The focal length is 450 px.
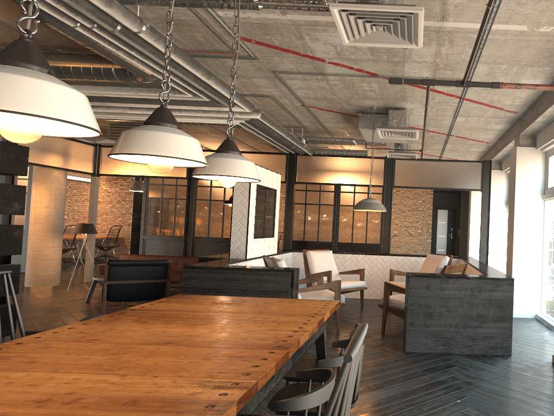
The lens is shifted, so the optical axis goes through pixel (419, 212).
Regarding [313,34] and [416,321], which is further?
[416,321]

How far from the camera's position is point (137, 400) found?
1.31 metres

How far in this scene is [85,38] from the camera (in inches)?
146

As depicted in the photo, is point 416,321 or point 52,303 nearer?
point 416,321

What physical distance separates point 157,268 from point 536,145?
570 cm

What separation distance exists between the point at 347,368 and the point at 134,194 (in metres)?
15.4

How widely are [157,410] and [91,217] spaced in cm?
964

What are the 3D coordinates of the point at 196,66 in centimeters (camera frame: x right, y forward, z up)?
(-208, 417, 135)

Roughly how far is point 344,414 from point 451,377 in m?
3.07

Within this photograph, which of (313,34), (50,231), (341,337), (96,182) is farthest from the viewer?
(96,182)

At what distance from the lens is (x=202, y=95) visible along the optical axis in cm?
508

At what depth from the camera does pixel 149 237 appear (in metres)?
10.00

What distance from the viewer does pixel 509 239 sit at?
7299 mm

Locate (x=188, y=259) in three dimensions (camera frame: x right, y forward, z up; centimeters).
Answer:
(-426, 827, -86)

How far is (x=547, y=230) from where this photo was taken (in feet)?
22.7

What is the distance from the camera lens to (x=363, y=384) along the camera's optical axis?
3771 mm

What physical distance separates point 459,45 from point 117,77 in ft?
11.8

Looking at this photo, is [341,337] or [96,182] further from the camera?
[96,182]

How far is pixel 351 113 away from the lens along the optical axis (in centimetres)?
715

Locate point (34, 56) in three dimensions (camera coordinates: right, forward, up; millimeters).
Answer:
(-1017, 1186, 410)

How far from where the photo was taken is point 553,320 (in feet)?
21.1

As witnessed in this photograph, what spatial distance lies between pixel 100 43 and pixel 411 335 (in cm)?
385

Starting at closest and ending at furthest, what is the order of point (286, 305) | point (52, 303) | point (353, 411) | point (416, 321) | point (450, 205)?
point (286, 305), point (353, 411), point (416, 321), point (52, 303), point (450, 205)
